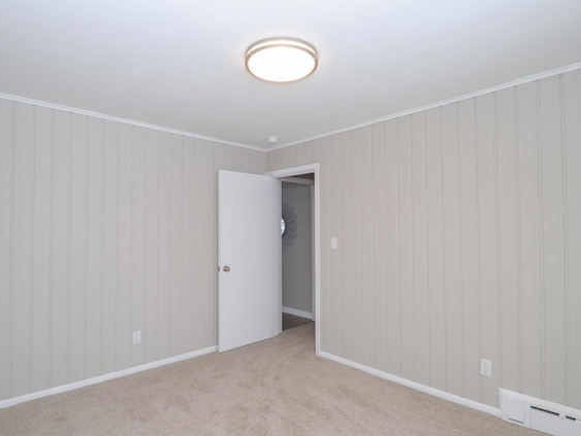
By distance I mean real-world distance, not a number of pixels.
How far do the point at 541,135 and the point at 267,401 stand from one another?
2.74 meters

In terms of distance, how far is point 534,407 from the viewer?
2421 millimetres

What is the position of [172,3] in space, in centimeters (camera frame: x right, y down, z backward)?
(-54, -97, -161)

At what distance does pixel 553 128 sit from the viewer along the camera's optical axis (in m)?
2.41

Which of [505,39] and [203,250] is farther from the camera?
[203,250]

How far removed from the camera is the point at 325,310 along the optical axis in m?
3.81

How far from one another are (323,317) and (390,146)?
1878mm

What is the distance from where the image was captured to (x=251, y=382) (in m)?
3.12

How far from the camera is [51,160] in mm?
2894

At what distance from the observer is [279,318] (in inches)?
180

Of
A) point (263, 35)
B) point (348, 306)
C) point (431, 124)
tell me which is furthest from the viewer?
point (348, 306)

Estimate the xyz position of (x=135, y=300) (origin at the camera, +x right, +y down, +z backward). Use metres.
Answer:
(-1.48, 0.79, -3.36)

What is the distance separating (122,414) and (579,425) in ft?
9.88

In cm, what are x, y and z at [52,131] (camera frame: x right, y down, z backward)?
(-196, -72, -290)

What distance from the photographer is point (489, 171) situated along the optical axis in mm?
2679

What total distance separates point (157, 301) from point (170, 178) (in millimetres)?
1245

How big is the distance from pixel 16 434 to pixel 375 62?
3301 mm

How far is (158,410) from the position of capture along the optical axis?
103 inches

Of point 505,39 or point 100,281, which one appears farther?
point 100,281

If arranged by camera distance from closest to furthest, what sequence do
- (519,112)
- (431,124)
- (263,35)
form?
(263,35) → (519,112) → (431,124)

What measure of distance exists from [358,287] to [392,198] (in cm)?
92

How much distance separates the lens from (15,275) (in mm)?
2702

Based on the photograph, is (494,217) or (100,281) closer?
(494,217)
